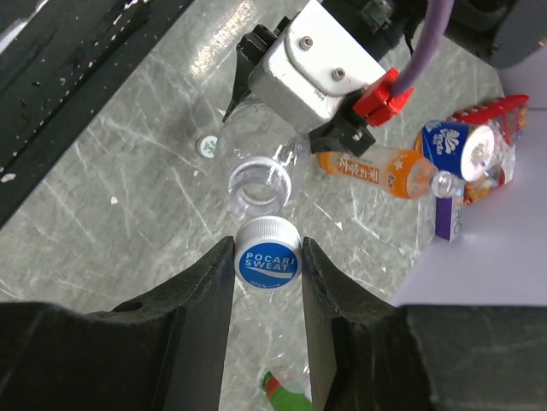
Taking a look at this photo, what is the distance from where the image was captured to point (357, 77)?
0.157 metres

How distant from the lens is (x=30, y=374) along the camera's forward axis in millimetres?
34

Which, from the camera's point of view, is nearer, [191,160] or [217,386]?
[217,386]

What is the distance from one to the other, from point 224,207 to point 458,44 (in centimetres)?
37.1

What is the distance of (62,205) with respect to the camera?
384 millimetres

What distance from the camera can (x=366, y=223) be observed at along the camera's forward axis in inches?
26.31

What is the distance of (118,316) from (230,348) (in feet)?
1.863

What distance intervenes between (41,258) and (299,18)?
1.319 ft

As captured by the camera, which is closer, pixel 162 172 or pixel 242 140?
pixel 242 140

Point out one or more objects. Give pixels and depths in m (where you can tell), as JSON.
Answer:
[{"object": "blue cap", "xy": [267, 261], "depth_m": 0.135}, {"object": "clear bottle", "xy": [259, 184]}, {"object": "loose white cap", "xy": [206, 147], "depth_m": 0.447}]

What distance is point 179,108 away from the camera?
419mm

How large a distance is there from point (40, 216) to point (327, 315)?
417mm

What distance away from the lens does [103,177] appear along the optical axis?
0.398 metres

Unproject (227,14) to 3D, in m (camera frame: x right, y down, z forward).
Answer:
(-0.065, -0.235, 0.416)

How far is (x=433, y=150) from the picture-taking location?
63.8cm

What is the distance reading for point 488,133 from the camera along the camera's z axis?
612 mm

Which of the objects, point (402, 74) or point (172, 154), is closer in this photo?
point (402, 74)

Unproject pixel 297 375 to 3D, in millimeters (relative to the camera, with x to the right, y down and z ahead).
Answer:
(36, 358, 698)
